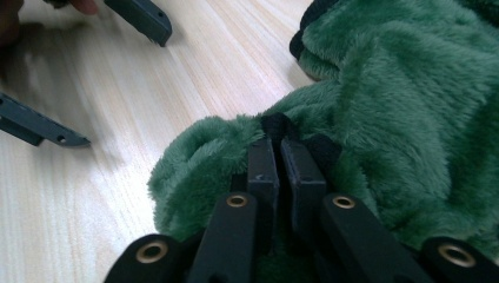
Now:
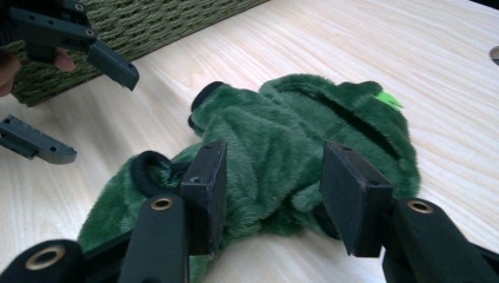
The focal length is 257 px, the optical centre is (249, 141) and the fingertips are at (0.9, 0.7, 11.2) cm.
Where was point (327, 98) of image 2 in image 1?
out of view
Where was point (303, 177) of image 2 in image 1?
out of view
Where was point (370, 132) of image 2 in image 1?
out of view
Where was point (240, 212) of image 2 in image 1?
[423, 224]
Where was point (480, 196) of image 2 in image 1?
out of view
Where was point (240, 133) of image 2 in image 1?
[418, 72]
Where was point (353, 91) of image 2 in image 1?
out of view
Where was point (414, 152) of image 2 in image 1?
out of view
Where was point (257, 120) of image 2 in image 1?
[455, 49]
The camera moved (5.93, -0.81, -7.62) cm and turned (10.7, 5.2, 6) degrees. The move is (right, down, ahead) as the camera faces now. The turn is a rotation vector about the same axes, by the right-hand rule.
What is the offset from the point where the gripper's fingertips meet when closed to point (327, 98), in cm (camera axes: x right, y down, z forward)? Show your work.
Match in image 1: out of view, so can't triangulate
Estimated depth ≈ 23.0 cm
Right of the camera = (x − centre x) × depth / focal length = (327 − 249) × 23.0 / 257 = 7.0 cm
Down from the camera = (y − centre y) × depth / focal length = (98 − 141) × 23.0 / 257 = -3.8 cm
Offset = (right, down, depth) − fingertips = (7.0, -3.8, 23.0) − (0.9, 0.7, 11.2) = (6.1, -4.5, 11.8) cm
Would closing now pinch that exact spot? no
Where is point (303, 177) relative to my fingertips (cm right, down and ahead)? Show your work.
Match in image 1: out of view, so can't triangulate
Estimated depth ≈ 15.5 cm
Right of the camera = (x − centre x) × depth / focal length = (303 − 249) × 15.5 / 257 = 3.3 cm
Down from the camera = (y − centre y) × depth / focal length = (177 − 141) × 15.5 / 257 = 2.2 cm
Offset = (right, down, depth) − fingertips = (3.3, 2.2, 15.5) − (0.9, 0.7, 11.2) = (2.4, 1.5, 4.3) cm
Would closing now pinch that exact spot? no
